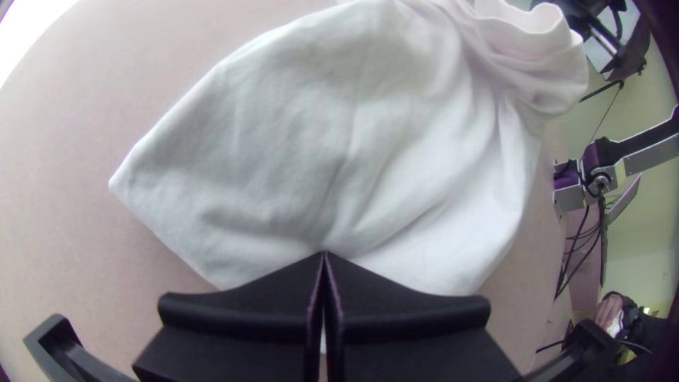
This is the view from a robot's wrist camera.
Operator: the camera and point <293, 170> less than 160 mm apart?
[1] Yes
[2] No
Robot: [1] Yes
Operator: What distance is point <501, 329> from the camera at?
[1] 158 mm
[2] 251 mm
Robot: [1] 158 mm
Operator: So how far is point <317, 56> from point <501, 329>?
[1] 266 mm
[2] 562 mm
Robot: [1] 266 mm
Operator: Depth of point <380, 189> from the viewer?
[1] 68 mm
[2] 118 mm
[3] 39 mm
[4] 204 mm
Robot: [2] 118 mm
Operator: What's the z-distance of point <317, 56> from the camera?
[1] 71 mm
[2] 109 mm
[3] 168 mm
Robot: [2] 109 mm
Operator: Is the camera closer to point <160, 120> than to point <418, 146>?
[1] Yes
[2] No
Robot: [1] Yes
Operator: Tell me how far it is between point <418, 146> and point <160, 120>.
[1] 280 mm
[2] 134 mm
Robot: [2] 134 mm
